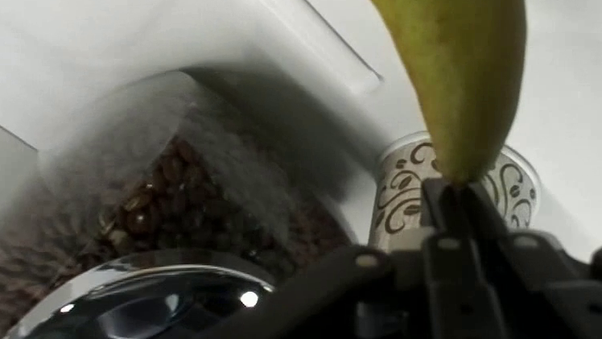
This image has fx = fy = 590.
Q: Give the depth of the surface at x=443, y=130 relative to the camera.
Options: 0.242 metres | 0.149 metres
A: 0.149 metres
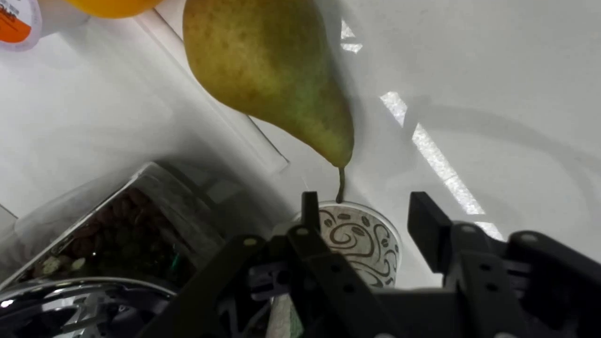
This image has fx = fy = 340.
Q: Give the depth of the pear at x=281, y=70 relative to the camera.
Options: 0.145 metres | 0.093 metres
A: 0.145 metres
